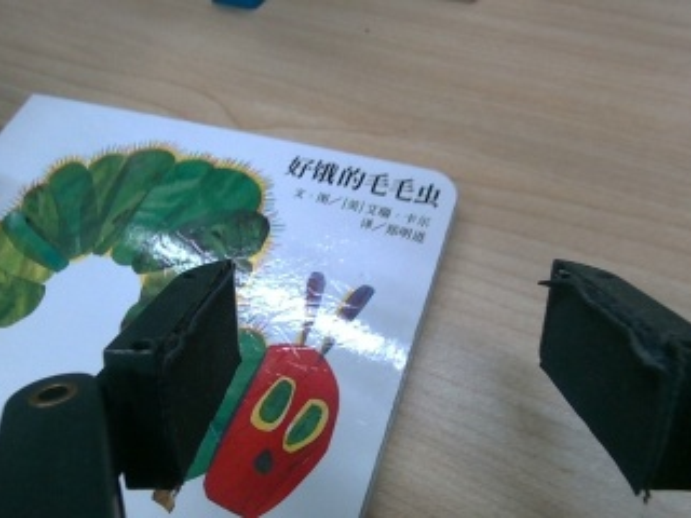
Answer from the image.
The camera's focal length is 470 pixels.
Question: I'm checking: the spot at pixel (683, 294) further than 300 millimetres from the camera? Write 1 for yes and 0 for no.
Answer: 0

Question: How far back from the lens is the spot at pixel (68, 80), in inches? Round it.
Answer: 9 inches from the camera.

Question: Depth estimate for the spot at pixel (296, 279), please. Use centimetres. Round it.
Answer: It's about 14 centimetres away.

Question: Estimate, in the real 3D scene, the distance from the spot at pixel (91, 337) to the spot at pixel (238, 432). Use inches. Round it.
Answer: The distance is about 2 inches.

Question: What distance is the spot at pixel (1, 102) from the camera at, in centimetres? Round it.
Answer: I'd say 22 centimetres.

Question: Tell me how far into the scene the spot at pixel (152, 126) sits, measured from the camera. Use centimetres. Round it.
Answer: The camera is 17 centimetres from the spot at pixel (152, 126).

